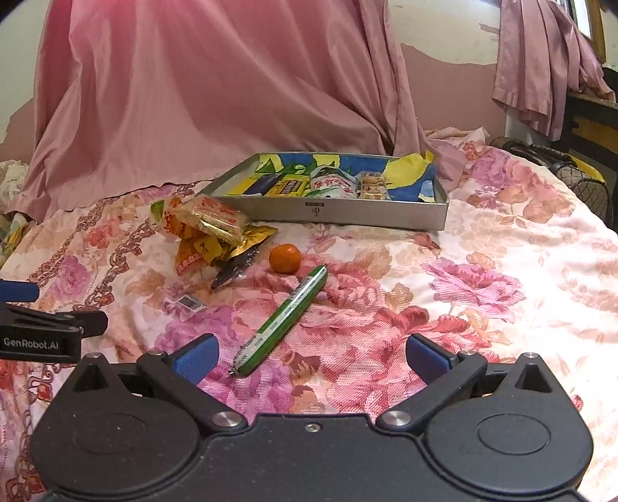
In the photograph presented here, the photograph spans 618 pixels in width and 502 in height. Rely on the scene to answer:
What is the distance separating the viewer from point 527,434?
0.042 meters

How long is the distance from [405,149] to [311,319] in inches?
17.29

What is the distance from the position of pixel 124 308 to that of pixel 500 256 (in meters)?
0.434

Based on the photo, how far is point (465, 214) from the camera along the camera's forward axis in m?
0.378

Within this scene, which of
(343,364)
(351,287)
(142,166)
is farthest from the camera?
(142,166)

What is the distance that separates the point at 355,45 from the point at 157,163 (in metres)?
0.519

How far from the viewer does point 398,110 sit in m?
0.515

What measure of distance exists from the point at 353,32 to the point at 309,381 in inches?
23.74

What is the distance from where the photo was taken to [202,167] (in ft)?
1.930

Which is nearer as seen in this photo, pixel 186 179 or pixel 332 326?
pixel 332 326

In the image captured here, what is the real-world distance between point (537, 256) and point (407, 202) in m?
0.189

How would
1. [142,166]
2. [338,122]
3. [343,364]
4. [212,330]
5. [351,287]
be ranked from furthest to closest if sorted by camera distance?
[142,166], [338,122], [351,287], [212,330], [343,364]

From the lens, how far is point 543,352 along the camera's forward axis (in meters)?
0.188

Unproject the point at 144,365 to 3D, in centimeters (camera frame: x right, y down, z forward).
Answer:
(-5.2, 3.1, 7.5)

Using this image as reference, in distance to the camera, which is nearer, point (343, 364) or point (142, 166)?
point (343, 364)

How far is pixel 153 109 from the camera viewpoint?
0.567m

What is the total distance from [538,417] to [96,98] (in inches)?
33.57

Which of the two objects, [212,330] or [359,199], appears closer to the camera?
[212,330]

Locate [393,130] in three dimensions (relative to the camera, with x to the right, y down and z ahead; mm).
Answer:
(169, -283, 540)

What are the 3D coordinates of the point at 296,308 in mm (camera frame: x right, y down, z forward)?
(-13, 37, 250)

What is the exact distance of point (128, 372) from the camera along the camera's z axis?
74 millimetres

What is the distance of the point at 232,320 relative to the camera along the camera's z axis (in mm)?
250

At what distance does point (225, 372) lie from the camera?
0.204 meters
